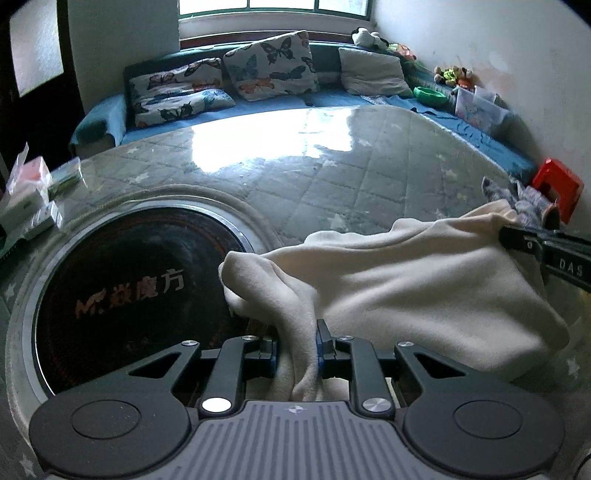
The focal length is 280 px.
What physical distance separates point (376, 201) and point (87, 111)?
6.878ft

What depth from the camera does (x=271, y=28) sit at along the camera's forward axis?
1847 millimetres

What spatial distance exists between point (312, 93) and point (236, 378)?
198.8 cm

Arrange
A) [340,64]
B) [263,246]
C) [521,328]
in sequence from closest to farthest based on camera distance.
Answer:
[521,328], [263,246], [340,64]

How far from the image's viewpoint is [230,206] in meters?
0.28

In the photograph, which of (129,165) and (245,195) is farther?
(129,165)

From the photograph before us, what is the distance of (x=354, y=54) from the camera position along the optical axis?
65.39 inches

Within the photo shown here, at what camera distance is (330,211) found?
27.6 cm

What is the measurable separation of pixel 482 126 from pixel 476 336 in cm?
201.7

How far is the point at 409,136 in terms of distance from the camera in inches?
17.21

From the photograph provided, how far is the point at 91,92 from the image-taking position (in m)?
1.21

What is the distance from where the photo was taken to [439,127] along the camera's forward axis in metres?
0.50

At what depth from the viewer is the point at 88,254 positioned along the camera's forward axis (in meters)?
0.23

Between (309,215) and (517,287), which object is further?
(309,215)

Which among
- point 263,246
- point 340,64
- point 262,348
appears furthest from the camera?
point 340,64

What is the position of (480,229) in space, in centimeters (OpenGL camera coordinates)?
(14.5, 2.4, -18.3)

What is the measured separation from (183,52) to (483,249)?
199.3cm

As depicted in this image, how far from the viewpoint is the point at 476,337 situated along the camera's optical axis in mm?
142

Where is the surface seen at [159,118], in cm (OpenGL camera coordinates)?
(-75.9, 77.8, -123.0)

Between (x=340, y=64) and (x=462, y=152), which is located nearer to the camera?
(x=462, y=152)

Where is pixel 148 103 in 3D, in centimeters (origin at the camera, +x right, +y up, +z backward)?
(-87.0, 91.4, -124.0)

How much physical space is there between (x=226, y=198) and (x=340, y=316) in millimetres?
186

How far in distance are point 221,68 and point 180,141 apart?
154.0cm
